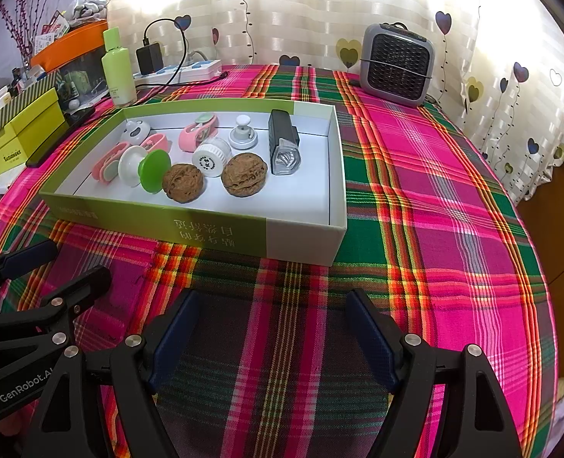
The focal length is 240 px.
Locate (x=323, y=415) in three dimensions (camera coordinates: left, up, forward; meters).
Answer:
(-0.020, -0.086, 0.083)

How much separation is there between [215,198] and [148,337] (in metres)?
0.111

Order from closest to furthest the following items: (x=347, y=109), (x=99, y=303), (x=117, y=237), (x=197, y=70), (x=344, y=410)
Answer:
(x=344, y=410), (x=99, y=303), (x=117, y=237), (x=347, y=109), (x=197, y=70)

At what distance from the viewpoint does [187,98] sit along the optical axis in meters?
0.282

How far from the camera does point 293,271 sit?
0.425ft

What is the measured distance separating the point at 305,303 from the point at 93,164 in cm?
24.1

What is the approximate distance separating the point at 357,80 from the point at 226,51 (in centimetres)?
29.9

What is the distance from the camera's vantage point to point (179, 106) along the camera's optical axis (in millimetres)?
203

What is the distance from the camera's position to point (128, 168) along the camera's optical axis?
0.490 feet

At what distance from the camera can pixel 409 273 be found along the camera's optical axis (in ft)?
0.425

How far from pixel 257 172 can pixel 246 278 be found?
0.225 ft

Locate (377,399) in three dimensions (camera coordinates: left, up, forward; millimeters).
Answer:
(-48, -83, 86)

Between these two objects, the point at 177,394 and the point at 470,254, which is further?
the point at 470,254

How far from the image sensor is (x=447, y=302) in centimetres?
11.6

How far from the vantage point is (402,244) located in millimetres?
142

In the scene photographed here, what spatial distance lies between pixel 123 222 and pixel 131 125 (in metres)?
0.132

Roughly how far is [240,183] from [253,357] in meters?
0.104

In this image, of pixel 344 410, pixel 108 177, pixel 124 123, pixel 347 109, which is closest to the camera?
pixel 344 410

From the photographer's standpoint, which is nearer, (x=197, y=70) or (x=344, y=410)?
(x=344, y=410)

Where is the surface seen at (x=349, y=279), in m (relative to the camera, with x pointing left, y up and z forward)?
(-0.038, -0.028, 0.127)

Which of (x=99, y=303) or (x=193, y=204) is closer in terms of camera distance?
(x=99, y=303)

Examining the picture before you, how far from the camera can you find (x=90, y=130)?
0.252 meters

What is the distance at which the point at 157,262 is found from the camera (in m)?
0.129
